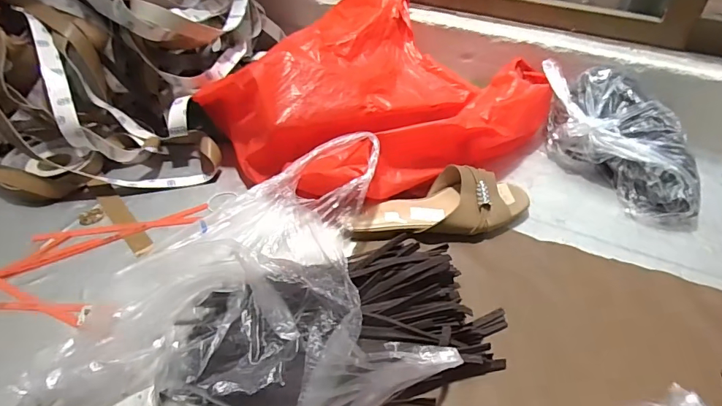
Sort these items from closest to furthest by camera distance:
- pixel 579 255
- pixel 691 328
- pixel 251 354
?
pixel 251 354, pixel 691 328, pixel 579 255

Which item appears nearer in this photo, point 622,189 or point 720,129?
point 622,189

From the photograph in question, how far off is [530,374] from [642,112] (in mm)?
436

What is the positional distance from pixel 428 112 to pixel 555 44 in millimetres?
270

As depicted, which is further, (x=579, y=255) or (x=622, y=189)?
(x=622, y=189)

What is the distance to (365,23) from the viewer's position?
68.4 centimetres

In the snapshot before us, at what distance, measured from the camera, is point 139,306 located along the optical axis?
391 millimetres

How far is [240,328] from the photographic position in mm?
359

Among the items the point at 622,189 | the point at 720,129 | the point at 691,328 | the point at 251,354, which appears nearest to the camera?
the point at 251,354

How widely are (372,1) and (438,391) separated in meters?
0.592

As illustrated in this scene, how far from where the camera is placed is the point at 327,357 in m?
0.324

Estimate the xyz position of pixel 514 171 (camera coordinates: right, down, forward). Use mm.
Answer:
(227, -46, 635)

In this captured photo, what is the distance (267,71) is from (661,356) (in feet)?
1.747

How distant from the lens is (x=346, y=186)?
1.615 feet

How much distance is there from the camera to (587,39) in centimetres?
71.9

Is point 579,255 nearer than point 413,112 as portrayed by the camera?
Yes

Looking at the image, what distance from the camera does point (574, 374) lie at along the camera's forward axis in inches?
15.54

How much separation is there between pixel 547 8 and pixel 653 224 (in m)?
0.414

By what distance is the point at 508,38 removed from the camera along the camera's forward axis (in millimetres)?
746

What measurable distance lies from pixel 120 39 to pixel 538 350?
665 mm

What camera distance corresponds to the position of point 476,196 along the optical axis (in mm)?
527

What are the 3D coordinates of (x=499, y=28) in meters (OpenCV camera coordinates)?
(0.246, -0.309, 0.765)

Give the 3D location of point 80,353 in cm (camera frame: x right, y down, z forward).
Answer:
(-23.5, 12.6, 38.2)
